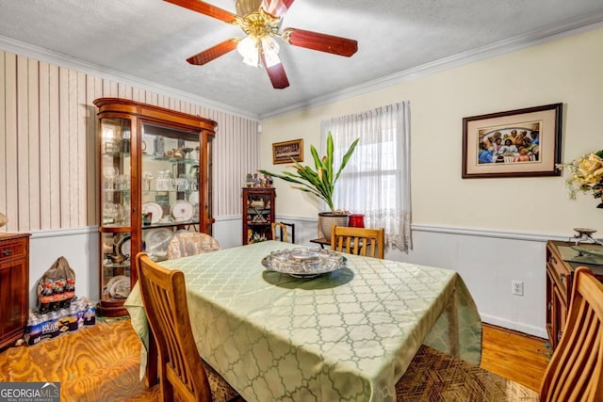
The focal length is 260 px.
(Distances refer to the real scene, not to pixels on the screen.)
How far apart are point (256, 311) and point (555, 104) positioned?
8.41 feet

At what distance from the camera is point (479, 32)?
6.49 ft

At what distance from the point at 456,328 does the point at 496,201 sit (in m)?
1.49

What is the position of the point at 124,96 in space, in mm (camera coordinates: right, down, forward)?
(-1881, -1114, 2729)

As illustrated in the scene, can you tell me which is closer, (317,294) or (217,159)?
(317,294)

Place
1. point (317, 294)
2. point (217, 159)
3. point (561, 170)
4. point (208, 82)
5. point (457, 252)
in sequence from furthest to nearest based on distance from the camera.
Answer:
point (217, 159)
point (208, 82)
point (457, 252)
point (561, 170)
point (317, 294)

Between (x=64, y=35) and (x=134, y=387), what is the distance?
2.62m

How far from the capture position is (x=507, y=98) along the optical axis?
2.13m

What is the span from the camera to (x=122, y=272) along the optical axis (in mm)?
2588

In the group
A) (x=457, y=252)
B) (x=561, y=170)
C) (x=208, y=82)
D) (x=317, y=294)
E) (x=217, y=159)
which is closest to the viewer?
(x=317, y=294)

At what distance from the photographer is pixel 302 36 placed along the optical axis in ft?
4.72

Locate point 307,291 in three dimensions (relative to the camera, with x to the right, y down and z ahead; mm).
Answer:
(26, 382, 1081)

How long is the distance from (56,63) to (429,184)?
363cm

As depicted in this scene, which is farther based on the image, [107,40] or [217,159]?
[217,159]

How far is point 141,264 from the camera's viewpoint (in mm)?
946

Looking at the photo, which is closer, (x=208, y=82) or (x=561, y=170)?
(x=561, y=170)

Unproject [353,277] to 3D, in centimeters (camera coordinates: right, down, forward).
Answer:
(26, 37, 126)

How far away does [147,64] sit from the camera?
2.46 m

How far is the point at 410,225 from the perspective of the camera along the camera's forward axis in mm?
2609

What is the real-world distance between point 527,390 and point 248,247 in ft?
5.24

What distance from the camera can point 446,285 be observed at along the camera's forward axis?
1.13 metres

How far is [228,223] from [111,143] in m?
1.69

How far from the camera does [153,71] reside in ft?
8.51
